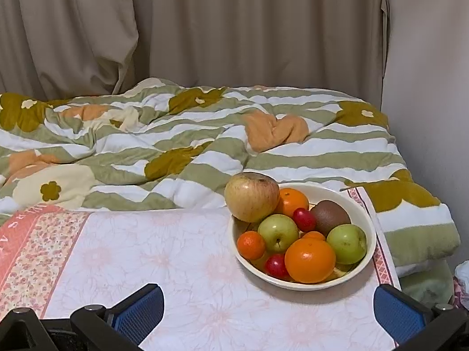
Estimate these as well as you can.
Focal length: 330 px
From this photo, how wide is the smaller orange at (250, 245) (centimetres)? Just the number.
3.4

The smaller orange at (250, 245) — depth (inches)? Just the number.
16.1

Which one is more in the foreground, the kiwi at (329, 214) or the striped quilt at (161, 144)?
kiwi

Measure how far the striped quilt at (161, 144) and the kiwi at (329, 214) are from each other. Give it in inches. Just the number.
30.6

